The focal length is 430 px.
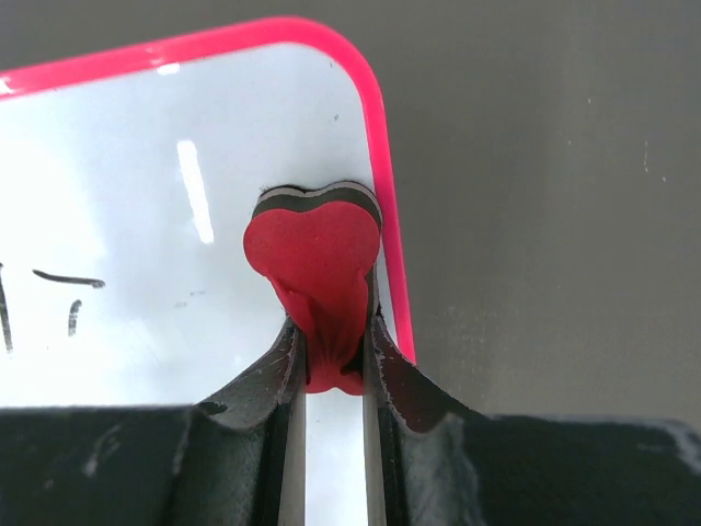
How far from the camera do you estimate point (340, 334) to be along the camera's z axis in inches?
5.03

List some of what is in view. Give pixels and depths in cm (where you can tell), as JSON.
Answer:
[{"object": "marker strokes", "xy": [66, 279]}, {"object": "heart eraser", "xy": [315, 247], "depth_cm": 12.1}]

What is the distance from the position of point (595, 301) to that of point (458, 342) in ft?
0.296

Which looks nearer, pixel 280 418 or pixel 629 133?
pixel 280 418

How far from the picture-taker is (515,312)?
27.3cm

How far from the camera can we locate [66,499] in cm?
3.0

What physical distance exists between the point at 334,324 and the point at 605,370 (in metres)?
0.226

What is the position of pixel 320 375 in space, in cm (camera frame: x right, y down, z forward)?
(-0.9, 3.3, 13.2)

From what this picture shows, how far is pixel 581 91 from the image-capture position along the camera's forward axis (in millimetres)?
266

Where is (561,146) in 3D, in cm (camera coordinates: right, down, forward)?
(13.3, -7.6, 26.8)

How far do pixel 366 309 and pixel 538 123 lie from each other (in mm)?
209

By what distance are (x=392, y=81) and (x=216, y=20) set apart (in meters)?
0.118

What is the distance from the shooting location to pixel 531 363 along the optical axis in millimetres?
273

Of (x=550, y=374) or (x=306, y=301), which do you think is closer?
(x=306, y=301)

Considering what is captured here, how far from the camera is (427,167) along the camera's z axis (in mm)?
273

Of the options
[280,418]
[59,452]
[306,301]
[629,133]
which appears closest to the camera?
[59,452]

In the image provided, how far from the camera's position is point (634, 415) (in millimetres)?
33

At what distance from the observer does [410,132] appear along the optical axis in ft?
0.895
